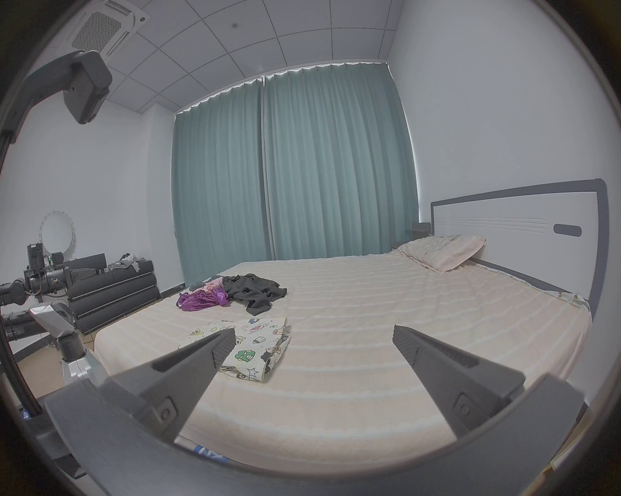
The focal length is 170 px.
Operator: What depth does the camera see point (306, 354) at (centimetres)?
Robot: 39.2 cm
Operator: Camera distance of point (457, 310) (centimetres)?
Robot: 44.0 cm
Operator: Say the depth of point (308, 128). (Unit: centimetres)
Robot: 168.1 cm
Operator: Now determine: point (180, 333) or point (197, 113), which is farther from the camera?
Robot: point (197, 113)
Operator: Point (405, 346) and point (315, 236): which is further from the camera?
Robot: point (315, 236)
